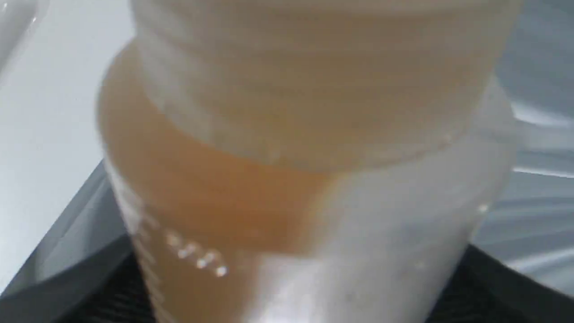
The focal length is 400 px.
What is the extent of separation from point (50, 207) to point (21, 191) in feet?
0.215

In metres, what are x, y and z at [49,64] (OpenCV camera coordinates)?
(-0.179, -0.066, 0.303)

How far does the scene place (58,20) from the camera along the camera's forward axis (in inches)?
11.01

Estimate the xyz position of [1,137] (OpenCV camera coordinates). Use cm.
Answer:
(-22.7, -1.1, 32.0)

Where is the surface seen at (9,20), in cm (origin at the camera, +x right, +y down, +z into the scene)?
(-17.3, -8.2, 24.9)

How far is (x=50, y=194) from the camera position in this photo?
0.437 meters

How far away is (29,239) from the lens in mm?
471

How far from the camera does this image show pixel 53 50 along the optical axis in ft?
0.968

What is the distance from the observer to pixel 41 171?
395 mm

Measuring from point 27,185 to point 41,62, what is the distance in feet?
0.513

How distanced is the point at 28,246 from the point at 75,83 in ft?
0.847

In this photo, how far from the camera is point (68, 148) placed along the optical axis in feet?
1.311

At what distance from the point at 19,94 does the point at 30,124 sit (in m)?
0.041

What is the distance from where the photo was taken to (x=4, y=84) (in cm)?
28.4

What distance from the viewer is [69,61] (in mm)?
315

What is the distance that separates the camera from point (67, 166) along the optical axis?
424mm
